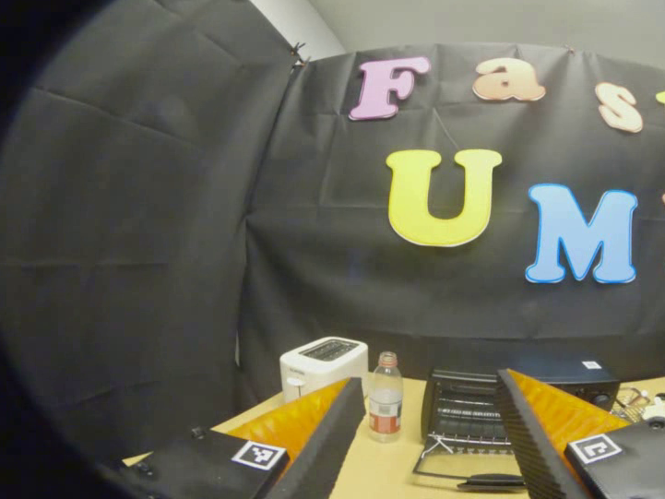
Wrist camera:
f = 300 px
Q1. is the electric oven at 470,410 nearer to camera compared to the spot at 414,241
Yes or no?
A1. Yes.

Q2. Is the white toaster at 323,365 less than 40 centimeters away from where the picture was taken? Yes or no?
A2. No.

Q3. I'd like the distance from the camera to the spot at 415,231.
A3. 83.3 centimeters.

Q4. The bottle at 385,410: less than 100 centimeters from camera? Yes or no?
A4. Yes.

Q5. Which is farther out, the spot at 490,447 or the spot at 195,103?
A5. The spot at 195,103.

